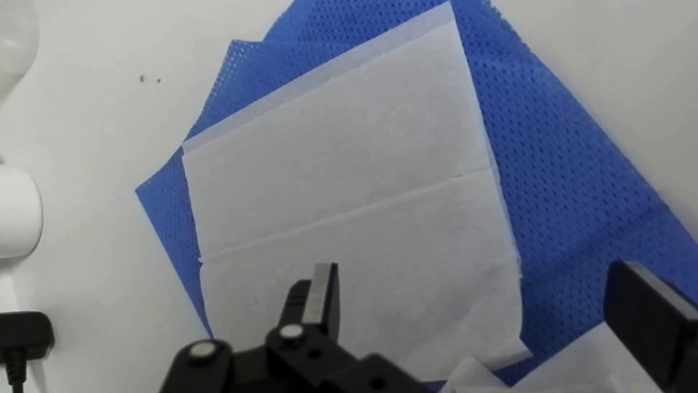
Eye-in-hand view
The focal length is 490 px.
The point at (315,84) is how far from the camera?
Answer: Roughly 24.8 cm
At what distance from the camera does the point at (51,19) appear?
Answer: Roughly 40.9 cm
How much distance separates the camera from the point at (28,329)?
Answer: Roughly 41.1 cm
Depth reading at the point at (403,184)?
Answer: Roughly 22.6 cm
how far is the point at (403,184) from the point at (270,129) in real life
Answer: Roughly 8.6 cm
Could you tell me how far apart the point at (669,218) and the point at (28,329) really are?
Answer: Roughly 46.0 cm
Where along the depth axis is the point at (669,218), counting from the camera?
Answer: Roughly 17.3 cm
Estimate the camera's range to the point at (270,129).
Answer: Roughly 27.0 cm
